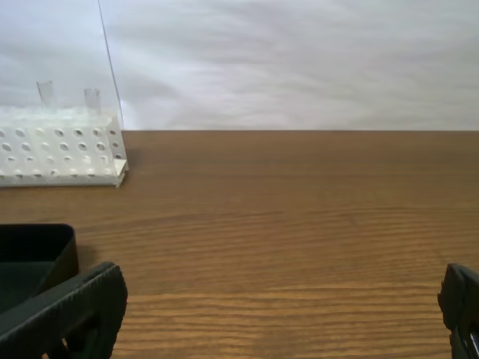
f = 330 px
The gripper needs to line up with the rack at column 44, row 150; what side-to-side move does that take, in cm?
Left 32.2 centimetres.

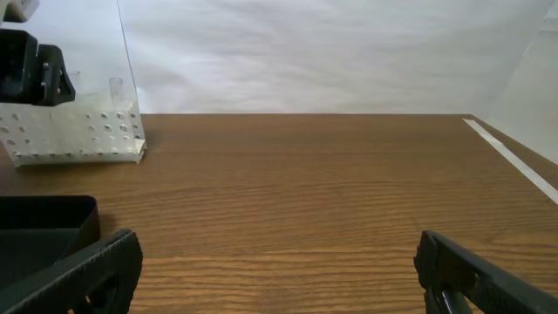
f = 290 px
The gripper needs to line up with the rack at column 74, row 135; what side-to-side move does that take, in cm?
Left 32.0 centimetres.

